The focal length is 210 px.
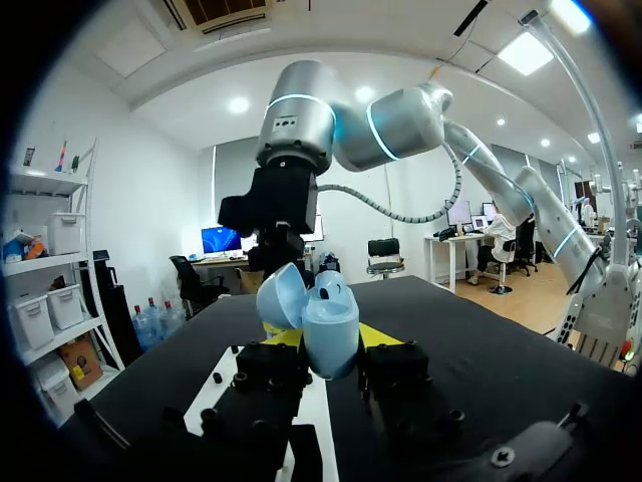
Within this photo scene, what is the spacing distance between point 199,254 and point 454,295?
3.21 metres

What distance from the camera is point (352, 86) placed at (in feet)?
6.03

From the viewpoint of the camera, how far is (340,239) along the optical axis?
2.85 metres

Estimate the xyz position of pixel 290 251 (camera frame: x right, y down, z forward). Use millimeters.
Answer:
(-42, 7, 215)

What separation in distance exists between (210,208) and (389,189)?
8.773 feet

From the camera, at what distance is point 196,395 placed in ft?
0.57

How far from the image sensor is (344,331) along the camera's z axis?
0.276 ft

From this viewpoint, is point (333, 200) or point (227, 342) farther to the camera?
point (333, 200)

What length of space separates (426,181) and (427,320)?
112.98 inches

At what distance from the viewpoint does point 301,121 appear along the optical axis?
20.6 cm

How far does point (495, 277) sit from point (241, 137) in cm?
426.0

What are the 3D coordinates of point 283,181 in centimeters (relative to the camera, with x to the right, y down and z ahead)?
(-5.0, -6.6, 21.0)

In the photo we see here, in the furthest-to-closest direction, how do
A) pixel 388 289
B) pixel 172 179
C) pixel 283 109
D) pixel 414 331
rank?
1. pixel 172 179
2. pixel 388 289
3. pixel 414 331
4. pixel 283 109

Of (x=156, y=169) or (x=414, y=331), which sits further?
(x=156, y=169)

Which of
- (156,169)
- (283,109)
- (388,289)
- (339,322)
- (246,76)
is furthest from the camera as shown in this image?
(156,169)

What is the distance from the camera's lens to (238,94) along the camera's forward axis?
168.1 centimetres

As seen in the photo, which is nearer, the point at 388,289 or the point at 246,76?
the point at 388,289

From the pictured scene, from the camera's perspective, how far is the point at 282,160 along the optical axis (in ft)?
0.71

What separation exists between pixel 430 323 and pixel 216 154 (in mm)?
3561

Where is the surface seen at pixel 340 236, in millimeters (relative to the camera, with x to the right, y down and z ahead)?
(129, -116, 2855)

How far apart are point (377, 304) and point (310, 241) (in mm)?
2284

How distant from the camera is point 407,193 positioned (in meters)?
2.74

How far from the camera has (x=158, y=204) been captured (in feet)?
6.13
